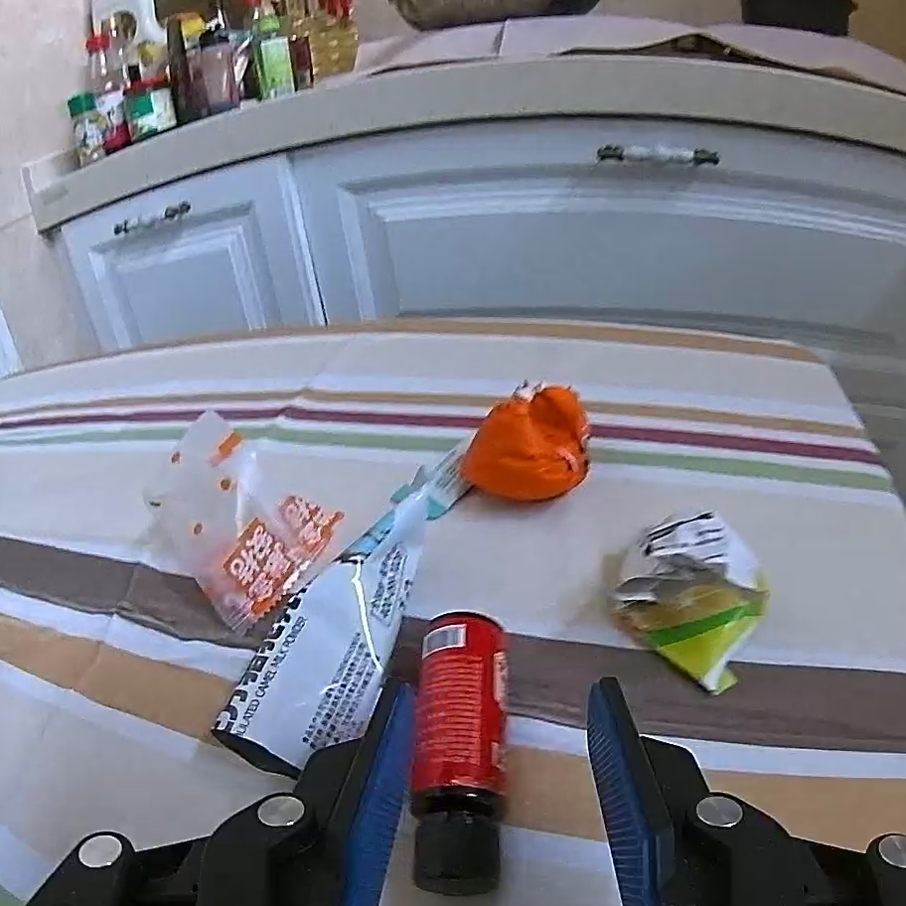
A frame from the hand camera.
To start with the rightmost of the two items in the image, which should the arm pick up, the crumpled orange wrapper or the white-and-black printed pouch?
the crumpled orange wrapper
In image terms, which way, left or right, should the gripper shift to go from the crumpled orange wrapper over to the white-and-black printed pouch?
left
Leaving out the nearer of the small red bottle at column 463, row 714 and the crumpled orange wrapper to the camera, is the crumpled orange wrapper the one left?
yes
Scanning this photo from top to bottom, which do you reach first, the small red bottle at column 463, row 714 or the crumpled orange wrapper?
the crumpled orange wrapper
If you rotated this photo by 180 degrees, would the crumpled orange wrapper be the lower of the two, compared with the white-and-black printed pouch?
yes
